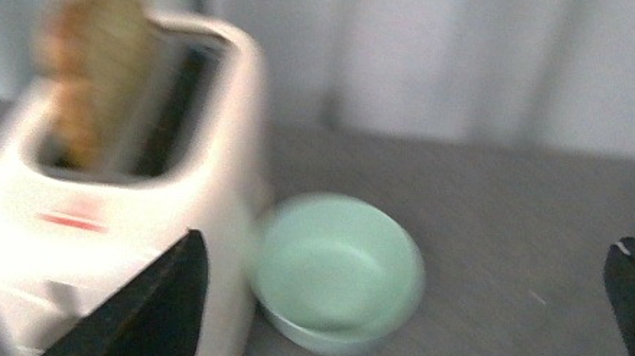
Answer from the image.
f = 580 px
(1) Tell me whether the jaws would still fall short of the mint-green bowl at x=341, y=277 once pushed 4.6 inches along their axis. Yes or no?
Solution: yes
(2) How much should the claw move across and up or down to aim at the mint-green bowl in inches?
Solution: 0.6 to the left and 9.9 down
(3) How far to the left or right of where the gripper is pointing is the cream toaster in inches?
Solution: 5.7 to the left
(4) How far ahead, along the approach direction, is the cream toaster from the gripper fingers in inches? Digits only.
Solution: 4.9
